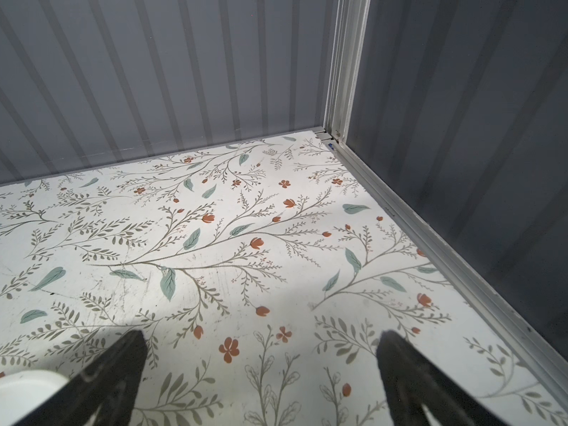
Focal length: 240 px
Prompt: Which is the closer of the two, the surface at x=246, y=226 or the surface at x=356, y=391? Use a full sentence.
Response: When the surface at x=246, y=226 and the surface at x=356, y=391 are compared by distance to the camera, the closer is the surface at x=356, y=391.

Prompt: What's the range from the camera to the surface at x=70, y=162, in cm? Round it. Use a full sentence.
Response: Along the camera's viewing axis, the surface at x=70, y=162 is 39cm out.

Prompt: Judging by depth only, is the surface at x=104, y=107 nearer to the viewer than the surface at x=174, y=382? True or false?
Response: False

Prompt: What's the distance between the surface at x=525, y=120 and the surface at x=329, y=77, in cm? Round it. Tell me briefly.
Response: Straight-line distance, the surface at x=525, y=120 to the surface at x=329, y=77: 31cm.

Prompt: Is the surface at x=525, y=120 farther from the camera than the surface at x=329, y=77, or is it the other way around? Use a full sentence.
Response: For the surface at x=525, y=120 versus the surface at x=329, y=77, the deeper object is the surface at x=329, y=77.

